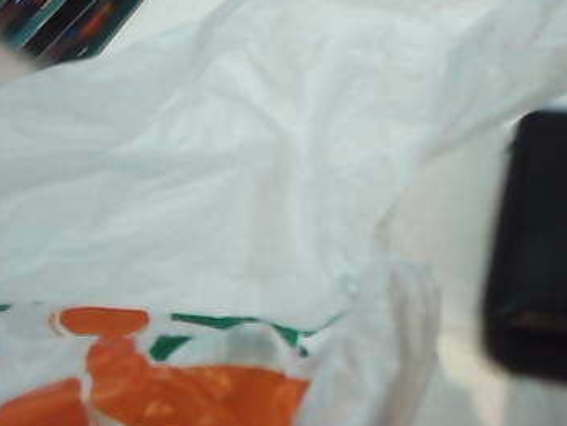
Tell me how far into the scene point (20, 4) sits, measured from the camera.
43.0 cm
What is the depth value of point (454, 194)?
29.3 cm
Give the depth of point (564, 335) relative to the camera.
12.5 cm
How far does point (564, 420) sit from point (2, 59)?
39.0 cm
Compare the depth of point (471, 217) and point (25, 65). Which is farther?
point (25, 65)
Report the depth value at point (564, 420).
24.3 cm
